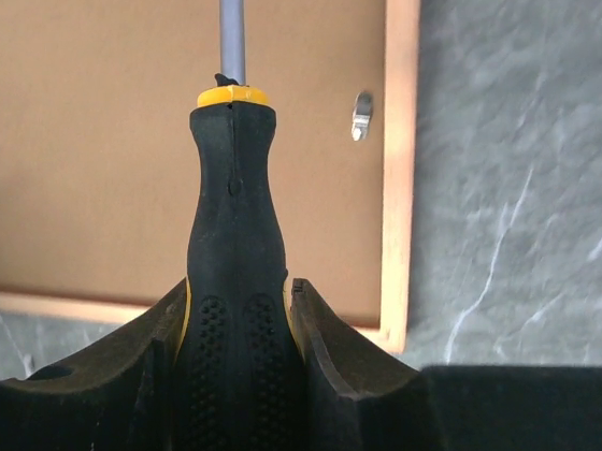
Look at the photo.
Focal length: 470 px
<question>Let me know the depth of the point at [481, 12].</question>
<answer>The point at [481, 12] sits about 21.8cm away.</answer>
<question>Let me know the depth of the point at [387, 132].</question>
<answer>The point at [387, 132] sits about 23.4cm away.</answer>
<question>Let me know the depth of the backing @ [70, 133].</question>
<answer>The backing @ [70, 133] sits about 27.3cm away.</answer>
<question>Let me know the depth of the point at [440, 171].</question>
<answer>The point at [440, 171] sits about 24.6cm away.</answer>
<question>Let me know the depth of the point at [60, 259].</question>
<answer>The point at [60, 259] sits about 30.8cm away.</answer>
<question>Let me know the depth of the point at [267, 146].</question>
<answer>The point at [267, 146] sits about 10.7cm away.</answer>
